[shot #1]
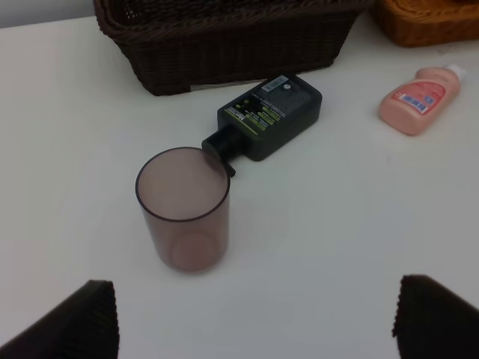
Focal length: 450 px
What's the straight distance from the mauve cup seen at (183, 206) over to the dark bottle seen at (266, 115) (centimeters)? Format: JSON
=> {"estimate_cm": 13.4}
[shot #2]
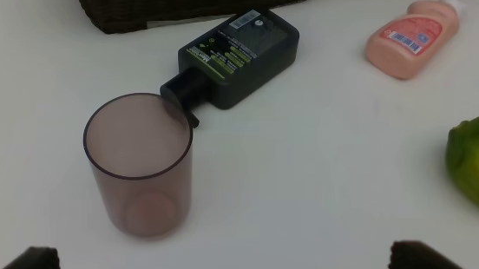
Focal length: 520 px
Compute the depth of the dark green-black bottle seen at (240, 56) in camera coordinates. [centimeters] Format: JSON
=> {"estimate_cm": 45.9}
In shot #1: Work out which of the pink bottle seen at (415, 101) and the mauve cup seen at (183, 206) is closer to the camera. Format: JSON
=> {"estimate": "mauve cup"}
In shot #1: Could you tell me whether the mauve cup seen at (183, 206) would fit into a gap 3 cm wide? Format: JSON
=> {"estimate": false}
